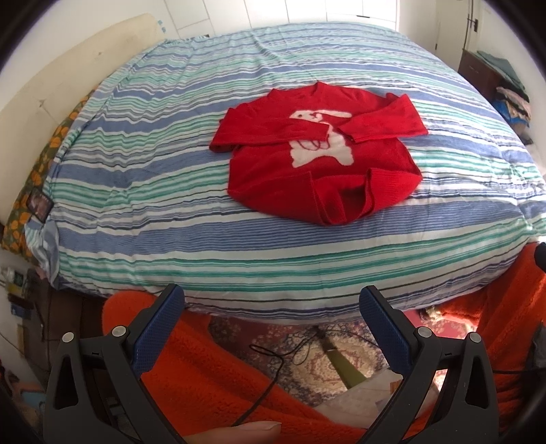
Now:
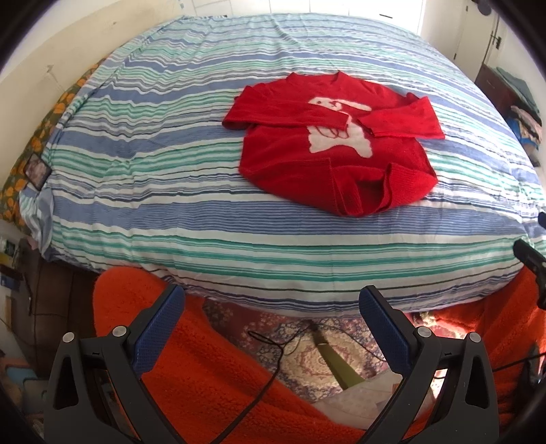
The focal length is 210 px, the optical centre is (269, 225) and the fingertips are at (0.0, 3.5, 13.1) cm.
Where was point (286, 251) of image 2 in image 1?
[276, 264]
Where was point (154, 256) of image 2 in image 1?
[156, 279]
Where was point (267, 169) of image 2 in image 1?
[253, 188]
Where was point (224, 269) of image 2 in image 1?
[220, 285]
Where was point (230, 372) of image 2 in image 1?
[229, 380]
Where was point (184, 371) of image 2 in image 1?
[186, 381]
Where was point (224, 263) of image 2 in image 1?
[220, 280]
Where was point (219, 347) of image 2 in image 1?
[219, 358]
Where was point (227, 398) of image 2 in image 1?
[225, 402]
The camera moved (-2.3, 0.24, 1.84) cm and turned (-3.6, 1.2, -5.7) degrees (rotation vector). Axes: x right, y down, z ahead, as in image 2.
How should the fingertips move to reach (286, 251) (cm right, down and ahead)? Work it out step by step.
In image 1: (276, 264)
Lens distortion: small
With the camera's turn undone = (276, 264) rotated by (3.6, -1.2, 5.7) degrees = (268, 251)
Parallax in x = 268 - 286 = -18 px
Pixels from centre = 268 - 269 = -1 px
Depth = (focal length · move right - pixels from centre · move ahead) / parallax = (210 · (-2.3) - (-1) · 1.84) / (-18) = (-483 - (-1.84)) / (-18) = -481.16 / (-18) = 26.7 cm
Right of the camera = (x - centre x) · depth / focal length = (286 - 269) · 26.7 / 210 = 2.2 cm
Down from the camera = (y - centre y) · depth / focal length = (251 - 225) · 26.7 / 210 = 3.3 cm
Offset = (right, down, depth) - fingertips = (2.2, 3.3, 26.7) - (0.0, 3.5, 13.1) = (2.2, -0.2, 13.6) cm
Between the fingers? no
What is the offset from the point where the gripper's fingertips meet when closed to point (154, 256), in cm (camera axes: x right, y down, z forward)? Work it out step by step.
In image 1: (156, 279)
Lens distortion: too large to triangulate
Depth by eye ≈ 26.6 cm
Right of the camera ≈ -16.4 cm
Down from the camera ≈ 4.4 cm
Offset = (right, down, depth) - fingertips = (-16.4, 4.4, 26.6) - (0.0, 3.5, 13.1) = (-16.4, 0.9, 13.5) cm
Between the fingers? no
